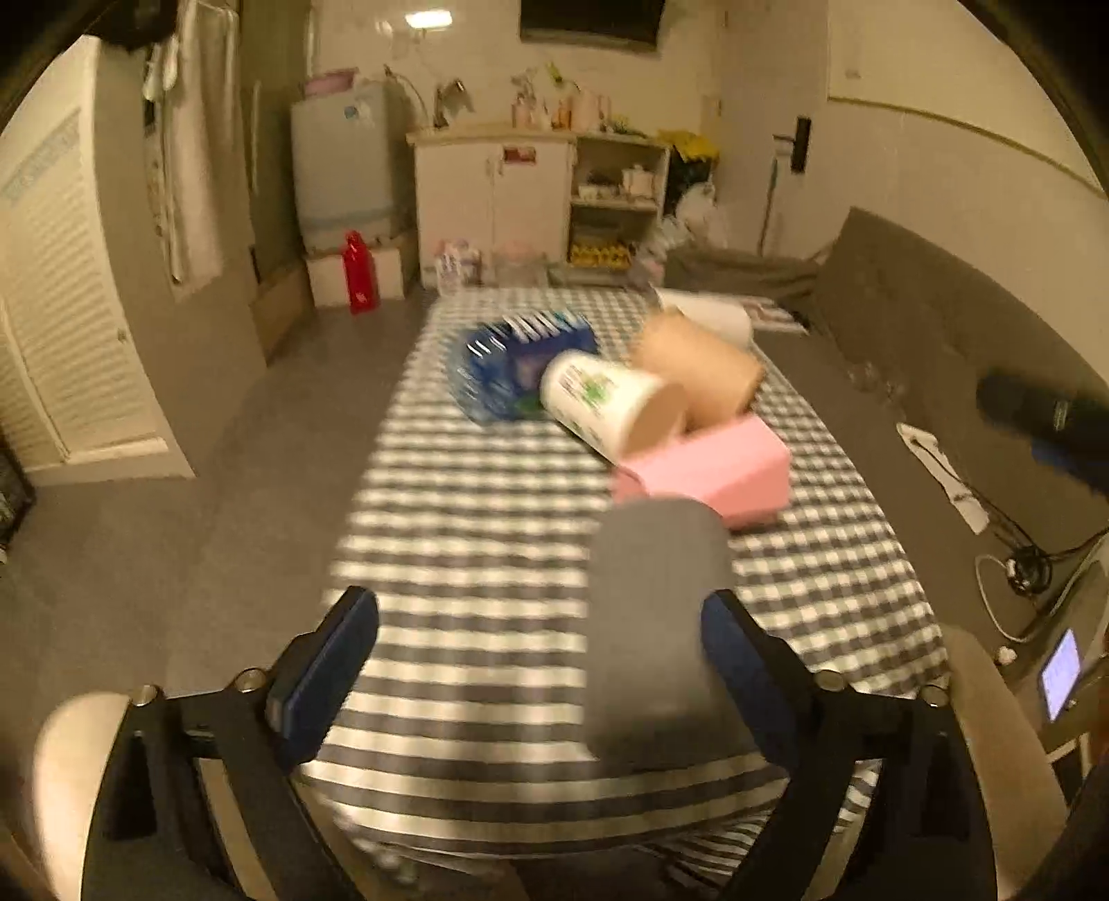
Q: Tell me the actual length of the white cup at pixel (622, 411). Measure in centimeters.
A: 10.3 centimeters.
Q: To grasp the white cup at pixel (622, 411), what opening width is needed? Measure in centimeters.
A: 5.8 centimeters.
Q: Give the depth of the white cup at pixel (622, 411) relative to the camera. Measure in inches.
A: 9.6 inches.
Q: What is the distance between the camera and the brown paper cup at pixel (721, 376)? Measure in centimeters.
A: 26.9 centimeters.
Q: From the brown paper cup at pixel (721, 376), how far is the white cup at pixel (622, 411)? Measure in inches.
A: 3.4 inches.
